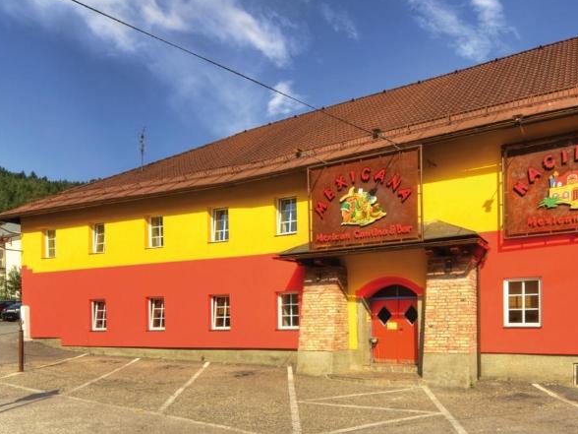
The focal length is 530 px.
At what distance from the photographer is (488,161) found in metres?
12.9

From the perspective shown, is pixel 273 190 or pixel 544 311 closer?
pixel 544 311

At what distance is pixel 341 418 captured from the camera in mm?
9402

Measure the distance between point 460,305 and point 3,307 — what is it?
33642 millimetres

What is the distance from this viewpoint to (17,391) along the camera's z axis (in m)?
13.0

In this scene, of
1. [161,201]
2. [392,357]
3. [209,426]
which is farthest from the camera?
[161,201]

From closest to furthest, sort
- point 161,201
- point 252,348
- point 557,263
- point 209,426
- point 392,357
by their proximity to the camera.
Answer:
point 209,426, point 557,263, point 392,357, point 252,348, point 161,201

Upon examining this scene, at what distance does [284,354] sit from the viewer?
52.5ft

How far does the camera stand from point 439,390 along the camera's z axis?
37.9ft

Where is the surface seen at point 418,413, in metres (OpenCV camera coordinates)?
(2.41, 3.66, 9.47)

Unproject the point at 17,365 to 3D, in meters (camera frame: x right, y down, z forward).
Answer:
(-8.54, 4.71, 17.00)

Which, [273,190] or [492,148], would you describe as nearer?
[492,148]

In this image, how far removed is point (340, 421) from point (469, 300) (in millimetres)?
4771

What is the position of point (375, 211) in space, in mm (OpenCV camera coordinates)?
(2273, -142, 13721)

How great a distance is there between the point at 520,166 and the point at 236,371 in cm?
955

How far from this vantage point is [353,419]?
30.5ft

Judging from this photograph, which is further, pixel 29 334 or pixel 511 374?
pixel 29 334

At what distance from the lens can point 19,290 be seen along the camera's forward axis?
156 feet

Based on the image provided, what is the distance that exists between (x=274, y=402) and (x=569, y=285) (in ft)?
23.1

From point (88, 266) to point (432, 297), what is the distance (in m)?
14.4

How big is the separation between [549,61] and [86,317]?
18638 mm

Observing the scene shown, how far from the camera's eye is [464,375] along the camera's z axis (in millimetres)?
11634

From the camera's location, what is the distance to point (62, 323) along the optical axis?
21880 millimetres
